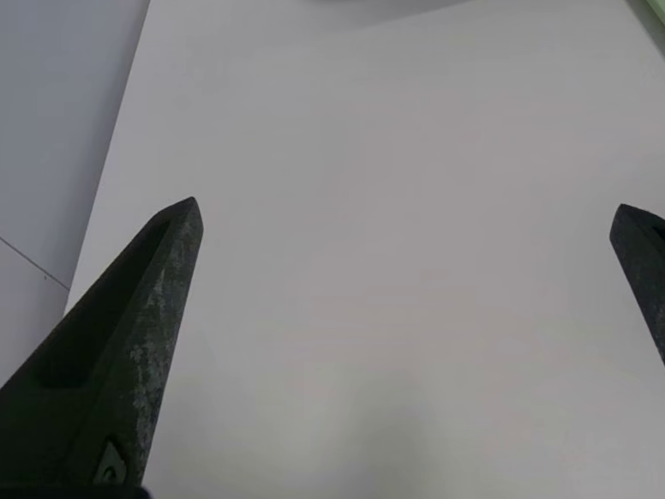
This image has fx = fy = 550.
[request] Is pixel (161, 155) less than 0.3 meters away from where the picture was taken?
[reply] No
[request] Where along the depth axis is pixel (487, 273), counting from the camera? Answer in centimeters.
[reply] 29.5 centimeters
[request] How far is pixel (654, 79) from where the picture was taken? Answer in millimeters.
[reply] 335 millimeters
